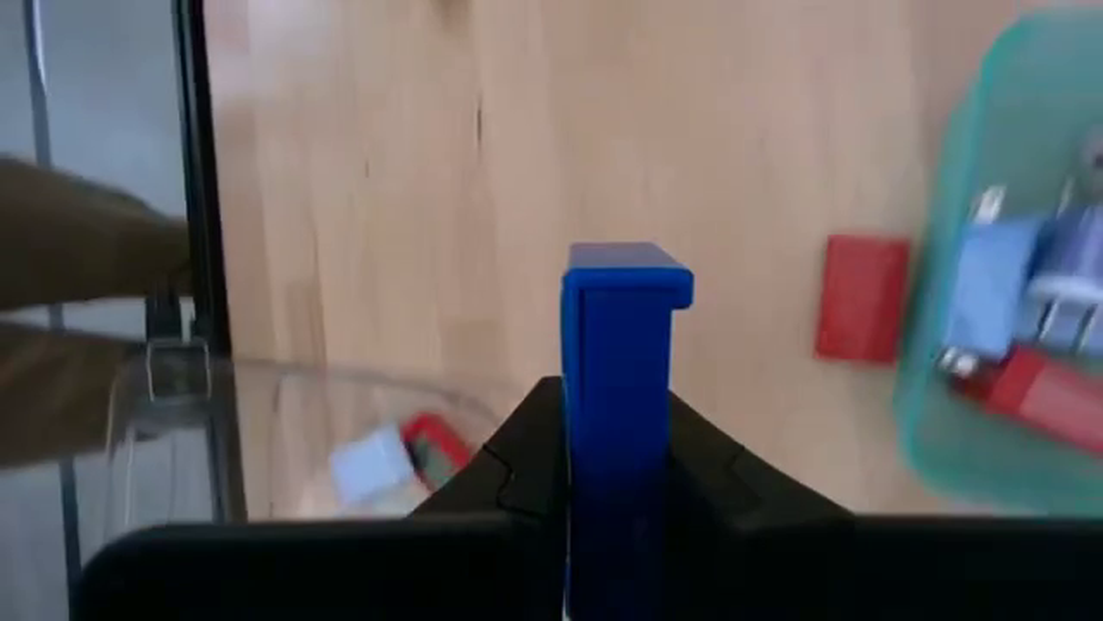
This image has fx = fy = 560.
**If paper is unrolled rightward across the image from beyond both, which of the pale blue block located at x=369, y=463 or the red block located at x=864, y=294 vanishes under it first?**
the pale blue block

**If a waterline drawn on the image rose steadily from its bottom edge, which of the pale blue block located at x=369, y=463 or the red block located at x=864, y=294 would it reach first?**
the pale blue block

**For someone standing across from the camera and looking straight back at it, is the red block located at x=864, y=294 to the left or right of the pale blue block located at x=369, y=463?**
left

